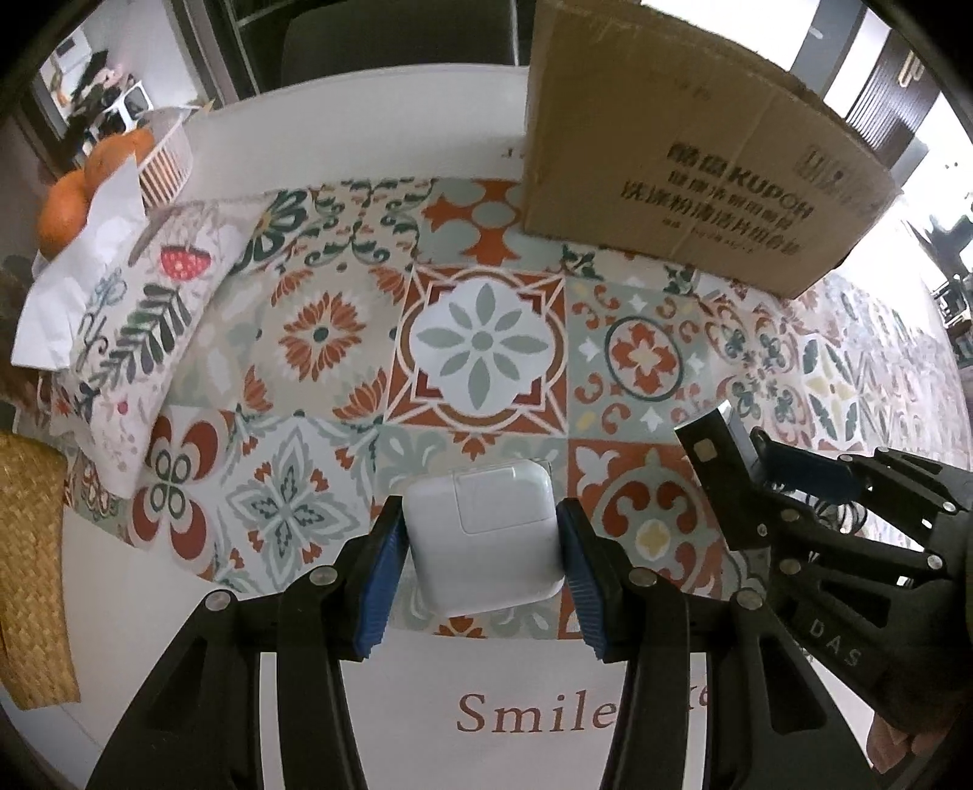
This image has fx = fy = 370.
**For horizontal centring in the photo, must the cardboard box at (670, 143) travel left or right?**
left

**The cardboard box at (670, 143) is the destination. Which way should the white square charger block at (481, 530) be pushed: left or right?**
right

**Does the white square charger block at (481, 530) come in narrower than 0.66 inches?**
no

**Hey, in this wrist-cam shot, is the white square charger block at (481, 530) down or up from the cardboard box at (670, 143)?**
down

